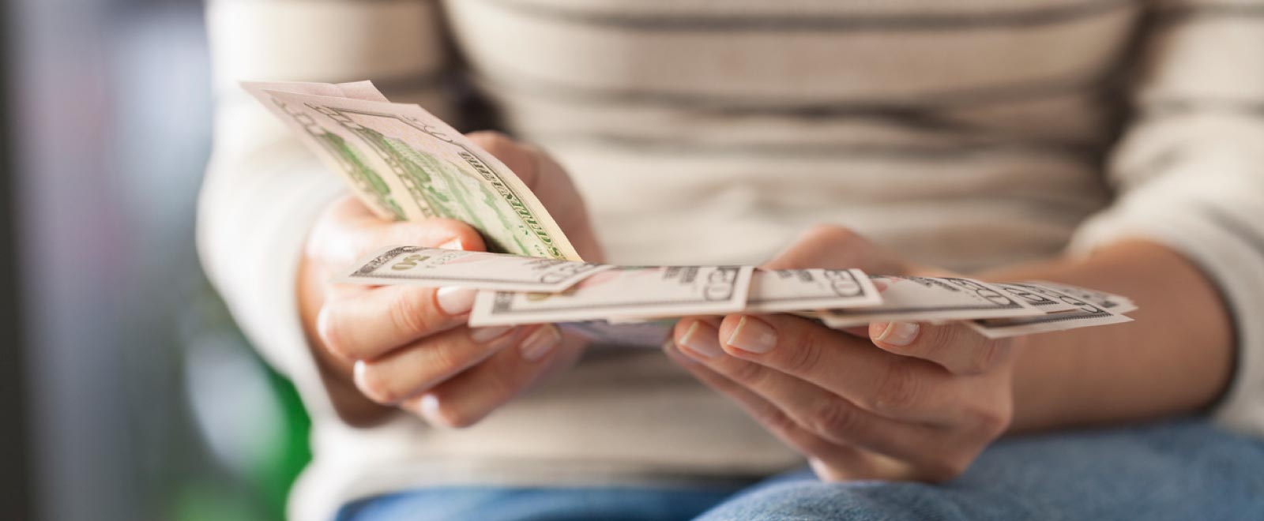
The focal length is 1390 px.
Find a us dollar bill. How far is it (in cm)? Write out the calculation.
Position in the image: (419, 168)
Opposite edges: (250, 88), (581, 260)
Size in pixels = sqrt((581 - 250)^2 + (260 - 88)^2) = 373 px
Actual size ≈ 12.0 cm
Distance from the camera = focal length * actual size / size in pixels = 1390 * 12.0 / 373 = 44.7 cm
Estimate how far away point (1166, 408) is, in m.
0.59
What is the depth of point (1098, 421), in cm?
58.5
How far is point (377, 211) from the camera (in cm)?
50.8
